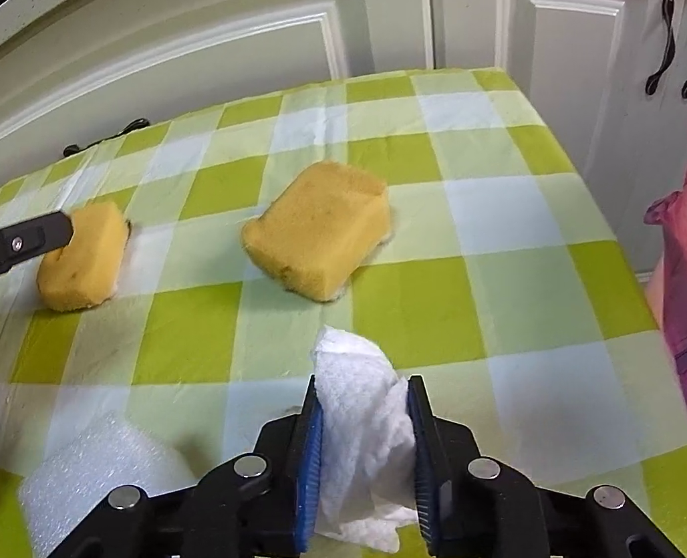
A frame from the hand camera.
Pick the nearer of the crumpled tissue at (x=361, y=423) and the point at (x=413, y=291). The crumpled tissue at (x=361, y=423)
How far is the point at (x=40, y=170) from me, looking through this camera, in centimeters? 38.5 centimetres
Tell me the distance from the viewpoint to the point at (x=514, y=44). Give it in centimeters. 33.1 centimetres
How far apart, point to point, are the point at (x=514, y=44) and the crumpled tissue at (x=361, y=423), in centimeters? 38.9 centimetres
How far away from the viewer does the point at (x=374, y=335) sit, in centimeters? 17.9 centimetres
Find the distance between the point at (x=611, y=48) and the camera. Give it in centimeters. 31.7 centimetres
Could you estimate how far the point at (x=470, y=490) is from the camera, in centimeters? 7.2 centimetres
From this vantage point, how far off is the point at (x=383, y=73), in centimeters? 33.8 centimetres
